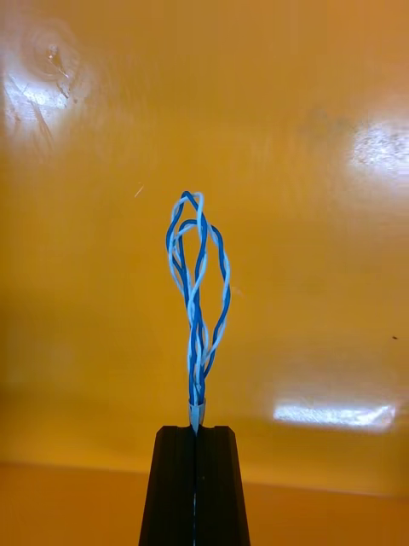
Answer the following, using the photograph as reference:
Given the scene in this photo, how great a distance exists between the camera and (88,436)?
0.188 m

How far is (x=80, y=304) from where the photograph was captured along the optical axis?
0.536ft

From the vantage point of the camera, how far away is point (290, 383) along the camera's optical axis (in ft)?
0.591

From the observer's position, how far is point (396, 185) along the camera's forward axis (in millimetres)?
150

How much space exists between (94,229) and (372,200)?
0.417 feet

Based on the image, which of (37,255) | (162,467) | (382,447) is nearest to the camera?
(162,467)

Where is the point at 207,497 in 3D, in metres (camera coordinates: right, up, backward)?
(0.002, -0.053, -0.079)

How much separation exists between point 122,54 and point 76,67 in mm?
19

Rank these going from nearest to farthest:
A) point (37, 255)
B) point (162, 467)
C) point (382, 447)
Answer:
point (162, 467) → point (37, 255) → point (382, 447)

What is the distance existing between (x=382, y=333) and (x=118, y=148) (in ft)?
0.515

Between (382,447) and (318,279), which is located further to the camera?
(382,447)

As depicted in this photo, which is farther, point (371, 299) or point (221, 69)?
point (371, 299)

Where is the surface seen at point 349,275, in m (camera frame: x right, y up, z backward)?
(0.074, -0.001, -0.162)

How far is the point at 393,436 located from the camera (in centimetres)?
19.4

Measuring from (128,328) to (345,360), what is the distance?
0.115m

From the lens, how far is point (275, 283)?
163 millimetres

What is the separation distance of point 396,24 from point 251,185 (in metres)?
0.082

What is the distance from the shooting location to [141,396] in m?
0.180

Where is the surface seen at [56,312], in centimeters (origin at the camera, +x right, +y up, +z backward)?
(-6.9, -2.0, -16.5)

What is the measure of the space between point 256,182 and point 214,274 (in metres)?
0.046

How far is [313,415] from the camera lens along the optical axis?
0.187 metres

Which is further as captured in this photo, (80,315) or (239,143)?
(80,315)

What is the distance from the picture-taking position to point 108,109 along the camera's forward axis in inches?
5.42
